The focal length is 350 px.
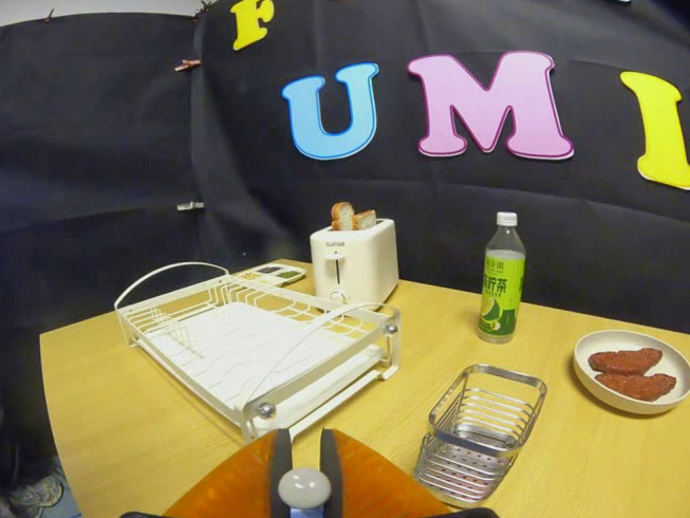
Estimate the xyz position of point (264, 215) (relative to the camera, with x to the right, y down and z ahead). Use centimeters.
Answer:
(-24.7, -16.0, 105.3)

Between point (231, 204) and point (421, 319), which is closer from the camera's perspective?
point (421, 319)

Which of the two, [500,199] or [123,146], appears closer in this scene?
[500,199]

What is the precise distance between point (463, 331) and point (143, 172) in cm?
105.2

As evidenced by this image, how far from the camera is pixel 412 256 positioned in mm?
819

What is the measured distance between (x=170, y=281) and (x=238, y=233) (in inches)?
11.93

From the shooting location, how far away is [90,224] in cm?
83.8

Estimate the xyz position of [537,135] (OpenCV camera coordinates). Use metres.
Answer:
(0.400, -0.300, 0.593)

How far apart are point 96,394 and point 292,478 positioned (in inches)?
17.33

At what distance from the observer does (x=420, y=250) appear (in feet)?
2.644

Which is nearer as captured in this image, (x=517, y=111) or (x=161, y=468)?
(x=161, y=468)

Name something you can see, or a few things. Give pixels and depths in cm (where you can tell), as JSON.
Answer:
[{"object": "bowl", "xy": [634, 370]}, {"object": "dish rack", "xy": [259, 349], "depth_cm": 46.9}, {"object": "bottle", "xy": [502, 278], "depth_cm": 44.6}, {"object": "spoon", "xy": [302, 488], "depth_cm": 8.0}, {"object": "orange plate", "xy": [381, 486], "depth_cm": 8.6}, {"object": "worktop", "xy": [576, 492]}]

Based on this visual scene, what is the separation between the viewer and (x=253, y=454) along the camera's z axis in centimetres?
10.7

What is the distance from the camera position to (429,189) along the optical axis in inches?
29.76

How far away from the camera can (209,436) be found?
0.958 feet

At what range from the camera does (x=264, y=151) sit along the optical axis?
979 millimetres

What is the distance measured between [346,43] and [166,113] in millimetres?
664

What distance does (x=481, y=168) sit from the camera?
680 millimetres
